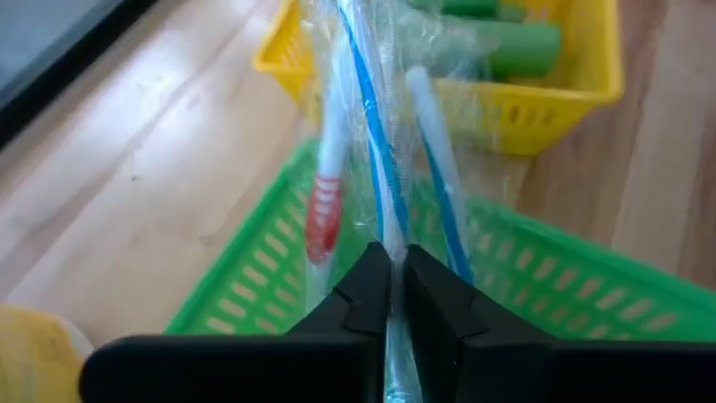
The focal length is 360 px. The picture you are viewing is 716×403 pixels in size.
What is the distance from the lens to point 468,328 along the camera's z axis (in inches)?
2.39

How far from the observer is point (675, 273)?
0.517 ft

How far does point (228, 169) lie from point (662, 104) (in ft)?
0.824

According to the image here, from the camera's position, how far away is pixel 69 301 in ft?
0.632

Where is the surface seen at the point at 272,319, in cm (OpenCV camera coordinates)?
(-3.8, 4.9, 15.7)

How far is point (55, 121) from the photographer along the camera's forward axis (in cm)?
26.3

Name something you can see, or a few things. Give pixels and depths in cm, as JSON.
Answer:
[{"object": "wrapped stick", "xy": [393, 239], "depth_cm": 9.8}, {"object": "yellow basket", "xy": [565, 103], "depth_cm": 14.3}]

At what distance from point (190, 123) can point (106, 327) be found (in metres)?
0.132

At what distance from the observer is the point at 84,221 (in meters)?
0.216

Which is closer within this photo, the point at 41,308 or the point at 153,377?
the point at 153,377

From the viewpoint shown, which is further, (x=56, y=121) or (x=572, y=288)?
(x=56, y=121)

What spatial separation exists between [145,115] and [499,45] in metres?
0.232

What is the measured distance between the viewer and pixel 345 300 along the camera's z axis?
7.1 centimetres

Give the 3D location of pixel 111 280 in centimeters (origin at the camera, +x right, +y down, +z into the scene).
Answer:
(-13.5, 4.1, 19.5)

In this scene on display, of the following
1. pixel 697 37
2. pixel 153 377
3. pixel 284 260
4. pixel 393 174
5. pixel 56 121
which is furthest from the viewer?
pixel 56 121

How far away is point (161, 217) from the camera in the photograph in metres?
0.210

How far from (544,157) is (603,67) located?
59 millimetres

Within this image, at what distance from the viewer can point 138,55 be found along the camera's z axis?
28.7cm
